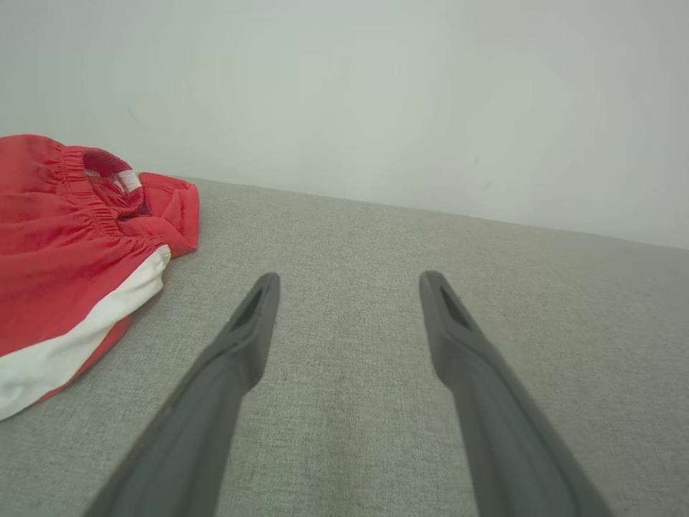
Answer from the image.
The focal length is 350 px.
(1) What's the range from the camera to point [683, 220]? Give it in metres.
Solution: 0.625 metres
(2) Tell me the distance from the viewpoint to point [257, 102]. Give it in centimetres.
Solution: 54.9 centimetres
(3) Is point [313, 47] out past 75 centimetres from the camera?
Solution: no
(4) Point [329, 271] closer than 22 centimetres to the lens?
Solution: no
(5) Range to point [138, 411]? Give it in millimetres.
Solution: 183 millimetres
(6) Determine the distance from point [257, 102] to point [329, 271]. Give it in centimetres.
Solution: 37.7 centimetres
